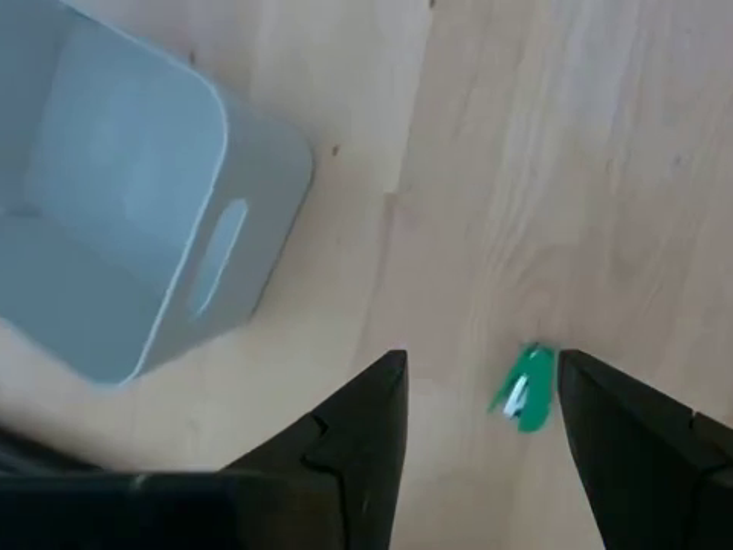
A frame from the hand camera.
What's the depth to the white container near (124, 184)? 28.2 centimeters
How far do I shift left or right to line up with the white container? Left 19.0 centimeters
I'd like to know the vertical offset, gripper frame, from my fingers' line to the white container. Up 1.1 centimeters
